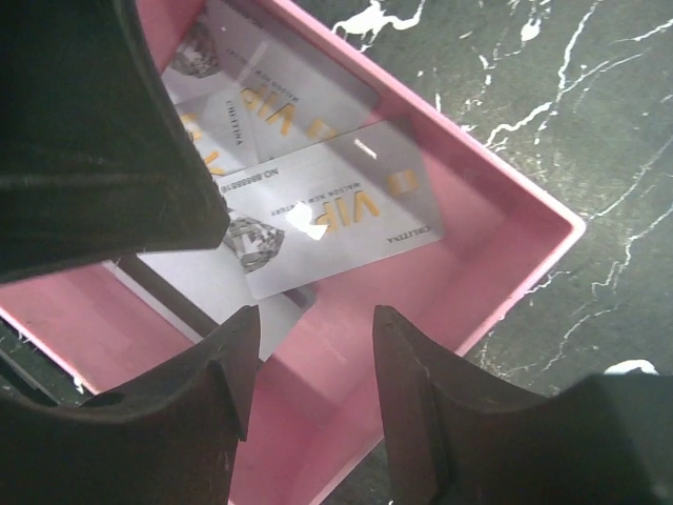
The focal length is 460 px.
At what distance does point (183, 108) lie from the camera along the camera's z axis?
202mm

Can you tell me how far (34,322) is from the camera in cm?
16.9

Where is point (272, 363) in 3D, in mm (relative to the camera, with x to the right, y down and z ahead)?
(-31, 54, 220)

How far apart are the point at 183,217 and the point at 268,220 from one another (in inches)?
2.58

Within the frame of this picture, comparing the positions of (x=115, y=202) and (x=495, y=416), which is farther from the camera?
(x=115, y=202)

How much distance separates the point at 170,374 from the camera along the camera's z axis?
0.09m

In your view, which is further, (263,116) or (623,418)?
(263,116)

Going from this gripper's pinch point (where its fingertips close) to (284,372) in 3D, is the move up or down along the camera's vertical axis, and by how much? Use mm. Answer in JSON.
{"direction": "down", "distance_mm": 40}

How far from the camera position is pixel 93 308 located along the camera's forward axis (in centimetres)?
19.3

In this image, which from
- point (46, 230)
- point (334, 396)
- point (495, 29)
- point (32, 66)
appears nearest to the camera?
point (32, 66)

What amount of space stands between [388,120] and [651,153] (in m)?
0.10

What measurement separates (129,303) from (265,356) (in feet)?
0.22

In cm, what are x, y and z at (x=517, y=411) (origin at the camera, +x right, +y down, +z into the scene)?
(1.7, 1.5, 4.3)

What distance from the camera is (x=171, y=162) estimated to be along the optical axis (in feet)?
0.38

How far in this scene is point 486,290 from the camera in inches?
6.05

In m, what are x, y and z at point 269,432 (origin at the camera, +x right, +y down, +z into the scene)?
(-0.030, 0.080, 0.200)

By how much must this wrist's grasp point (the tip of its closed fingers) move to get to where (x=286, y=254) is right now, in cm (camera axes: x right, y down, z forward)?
(-0.9, -1.8, 4.7)

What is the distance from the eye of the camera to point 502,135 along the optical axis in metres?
0.19

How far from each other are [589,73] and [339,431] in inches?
6.93

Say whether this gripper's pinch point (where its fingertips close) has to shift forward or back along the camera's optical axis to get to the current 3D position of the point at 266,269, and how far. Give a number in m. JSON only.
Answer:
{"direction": "forward", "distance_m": 0.048}

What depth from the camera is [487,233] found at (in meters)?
0.19

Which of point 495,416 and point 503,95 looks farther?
point 503,95

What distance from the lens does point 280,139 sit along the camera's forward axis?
194 millimetres

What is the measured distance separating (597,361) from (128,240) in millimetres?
193

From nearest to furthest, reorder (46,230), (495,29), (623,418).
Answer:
1. (623,418)
2. (46,230)
3. (495,29)

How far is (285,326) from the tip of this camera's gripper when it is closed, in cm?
5.8

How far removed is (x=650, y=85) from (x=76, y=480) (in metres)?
0.21
